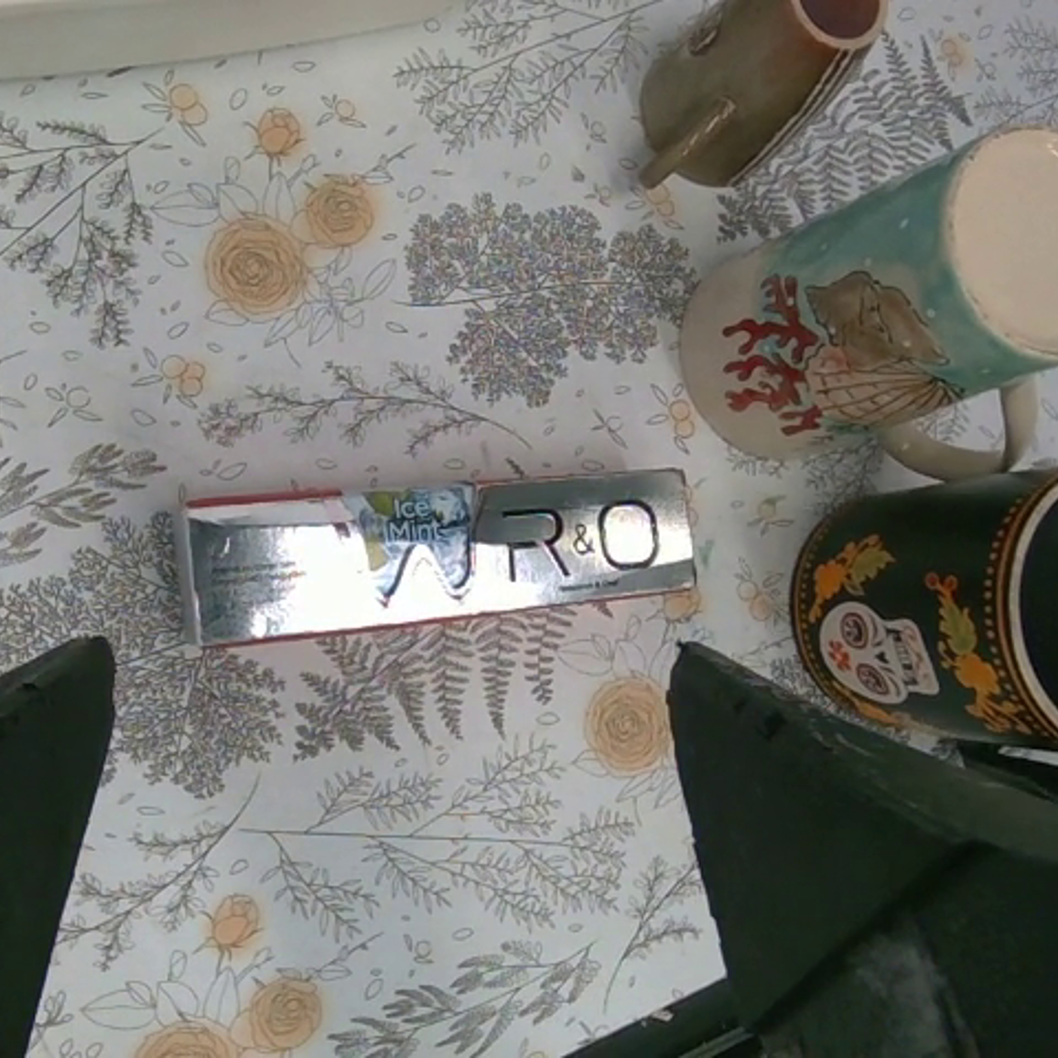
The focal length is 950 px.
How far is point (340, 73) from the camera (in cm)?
38.3
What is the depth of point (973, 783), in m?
0.090
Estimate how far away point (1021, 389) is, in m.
0.334
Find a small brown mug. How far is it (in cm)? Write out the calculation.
Pixel: (739, 87)
Opposite edges: (642, 93), (836, 93)
Apparent span = 836 − 642 = 194 px
Real span ≈ 8.0 cm
Depth = focal length × real span / apparent span = 950 × 8.0 / 194 = 39.2 cm
